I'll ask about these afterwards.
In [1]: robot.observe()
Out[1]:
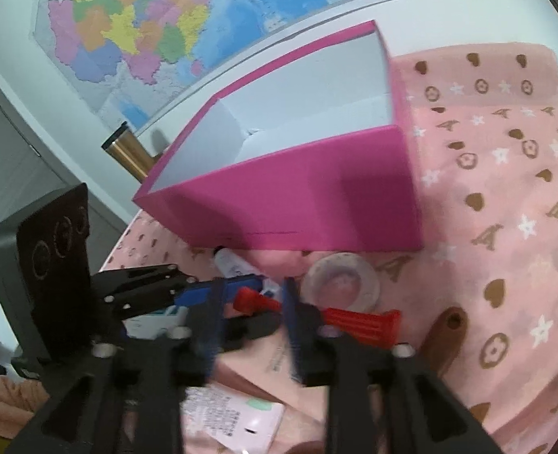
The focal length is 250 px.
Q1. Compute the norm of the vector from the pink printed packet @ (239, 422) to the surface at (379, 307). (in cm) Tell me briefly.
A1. Estimated: 12.1 cm.

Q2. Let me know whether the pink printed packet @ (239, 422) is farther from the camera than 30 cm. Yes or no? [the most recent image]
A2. No

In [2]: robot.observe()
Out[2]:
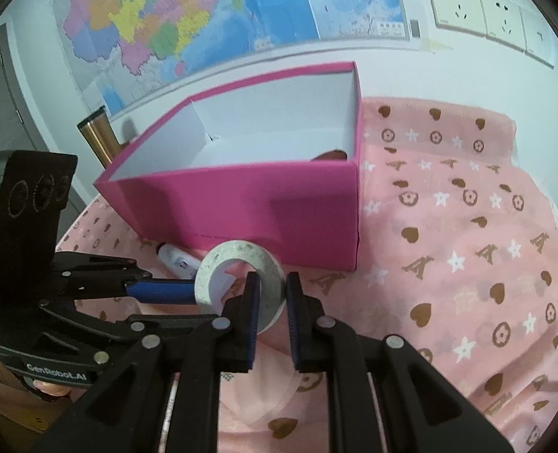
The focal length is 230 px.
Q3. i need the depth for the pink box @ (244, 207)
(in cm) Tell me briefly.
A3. About 14.7 cm.

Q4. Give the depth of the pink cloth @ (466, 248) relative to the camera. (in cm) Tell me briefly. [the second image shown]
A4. 14.8 cm, roughly.

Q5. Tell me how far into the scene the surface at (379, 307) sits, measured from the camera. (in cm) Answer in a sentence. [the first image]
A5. The depth is 15.0 cm.

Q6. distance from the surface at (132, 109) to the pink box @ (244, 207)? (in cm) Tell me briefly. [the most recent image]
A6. 56.1 cm

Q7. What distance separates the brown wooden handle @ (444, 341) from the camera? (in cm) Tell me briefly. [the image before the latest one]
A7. About 10.3 cm.

